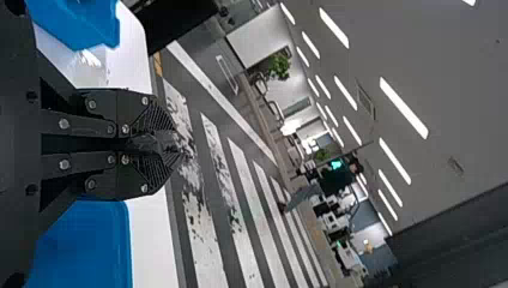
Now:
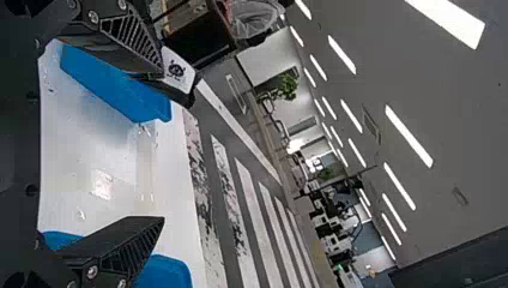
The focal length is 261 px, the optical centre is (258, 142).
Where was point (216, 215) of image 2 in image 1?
[208, 192]
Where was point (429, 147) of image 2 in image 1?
[425, 117]
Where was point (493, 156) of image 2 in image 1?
[489, 121]
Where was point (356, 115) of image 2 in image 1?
[350, 91]
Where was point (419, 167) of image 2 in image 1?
[415, 139]
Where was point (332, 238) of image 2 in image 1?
[329, 216]
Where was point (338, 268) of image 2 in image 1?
[336, 244]
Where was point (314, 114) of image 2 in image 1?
[308, 95]
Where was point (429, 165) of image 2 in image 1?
[424, 136]
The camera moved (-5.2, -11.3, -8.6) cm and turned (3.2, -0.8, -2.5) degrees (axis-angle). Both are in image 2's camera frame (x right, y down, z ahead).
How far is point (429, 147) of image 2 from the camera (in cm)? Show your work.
Match in image 1: (425, 117)
Lens distortion: small
Corrected for the turn = (425, 117) rotated by (-3.2, 0.8, 2.5) degrees = (430, 139)
Parallax in y = 139 − 147 = -8 px, too small to triangulate
Depth ≈ 389.5 cm
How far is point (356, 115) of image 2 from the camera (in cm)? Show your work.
Match in image 1: (350, 91)
Lens distortion: small
Corrected for the turn = (350, 91) rotated by (-3.2, 0.8, 2.5) degrees = (355, 110)
Parallax in y = 110 − 115 = -5 px, too small to triangulate
Depth ≈ 695.9 cm
